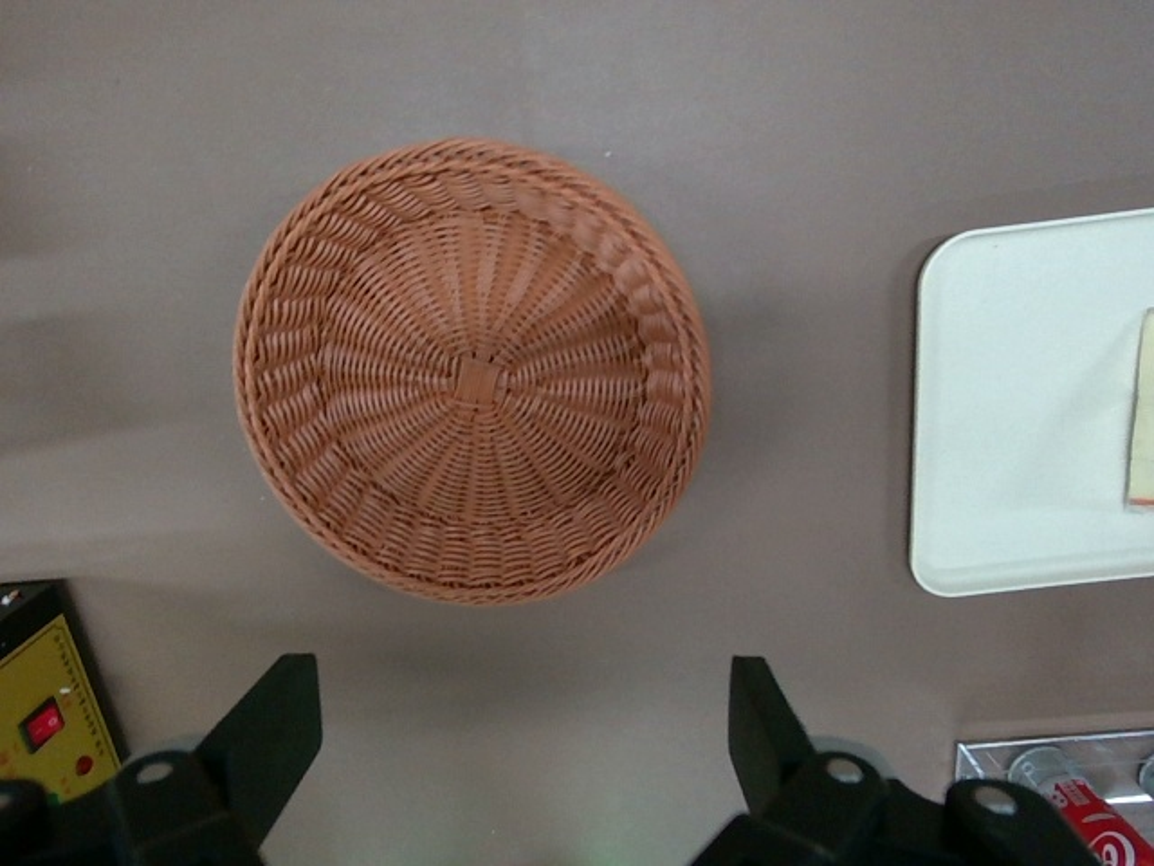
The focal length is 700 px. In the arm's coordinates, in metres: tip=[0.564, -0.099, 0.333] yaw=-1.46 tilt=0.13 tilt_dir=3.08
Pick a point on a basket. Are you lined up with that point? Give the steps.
Basket: at (471, 370)
Going straight down, the gripper lands at: (570, 382)
Error right in the image ≈ -0.066 m
Error up in the image ≈ 0.008 m
Image right, in the arm's axes = (cos(yaw), sin(yaw)) = (cos(-1.46), sin(-1.46)) = (0.111, -0.994)
Image up, in the arm's axes = (-sin(yaw), cos(yaw)) = (0.994, 0.111)
Move = error right × image right + error up × image up = -0.066 × (0.111, -0.994) + 0.008 × (0.994, 0.111) = (0.001, 0.066) m
Target = tip + move = (0.564, -0.099) + (0.001, 0.066) = (0.565, -0.033) m
Distance to move = √(0.001² + 0.066²) = 0.066 m
Lined up (within 0.02 m)? 0.066 ≥ 0.02, so no
